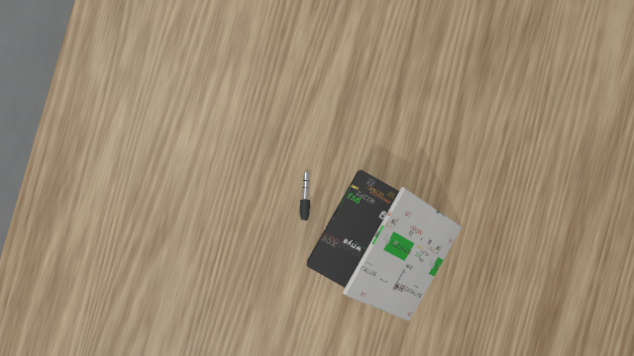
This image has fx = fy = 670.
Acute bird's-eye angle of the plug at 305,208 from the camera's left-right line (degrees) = 87
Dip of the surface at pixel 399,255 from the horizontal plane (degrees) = 46
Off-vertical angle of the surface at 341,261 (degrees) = 90
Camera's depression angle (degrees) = 89
